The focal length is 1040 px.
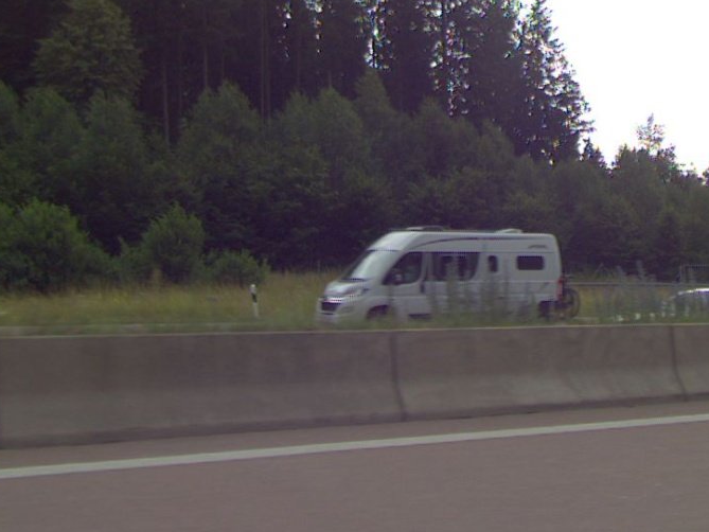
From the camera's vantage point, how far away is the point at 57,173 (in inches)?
2227

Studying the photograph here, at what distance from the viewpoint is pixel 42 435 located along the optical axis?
838 centimetres

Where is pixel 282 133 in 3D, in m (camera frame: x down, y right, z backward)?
(-7.93, -4.36, -65.31)

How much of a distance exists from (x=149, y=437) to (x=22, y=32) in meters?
77.8

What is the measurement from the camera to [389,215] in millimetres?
60682

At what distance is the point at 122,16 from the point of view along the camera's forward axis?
75473 millimetres

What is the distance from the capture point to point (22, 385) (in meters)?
8.48

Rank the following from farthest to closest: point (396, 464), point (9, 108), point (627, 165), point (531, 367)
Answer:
point (627, 165), point (9, 108), point (531, 367), point (396, 464)

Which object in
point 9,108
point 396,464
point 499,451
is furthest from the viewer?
point 9,108

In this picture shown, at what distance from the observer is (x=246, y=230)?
57.7 meters

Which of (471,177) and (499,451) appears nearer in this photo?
(499,451)

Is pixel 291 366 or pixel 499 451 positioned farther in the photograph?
pixel 291 366

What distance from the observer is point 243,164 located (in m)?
60.4

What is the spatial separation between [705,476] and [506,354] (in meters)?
3.69

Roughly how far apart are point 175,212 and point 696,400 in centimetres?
3763

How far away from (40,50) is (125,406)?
6972cm

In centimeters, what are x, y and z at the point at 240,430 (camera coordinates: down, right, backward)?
(129, -91, -866)

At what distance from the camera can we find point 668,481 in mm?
6798

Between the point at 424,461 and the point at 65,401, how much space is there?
3.01m

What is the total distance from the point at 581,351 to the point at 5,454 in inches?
228

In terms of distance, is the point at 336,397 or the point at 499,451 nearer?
the point at 499,451

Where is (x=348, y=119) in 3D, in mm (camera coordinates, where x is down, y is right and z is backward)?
(-8609, -293, -63833)

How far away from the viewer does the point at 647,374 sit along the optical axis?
11113mm
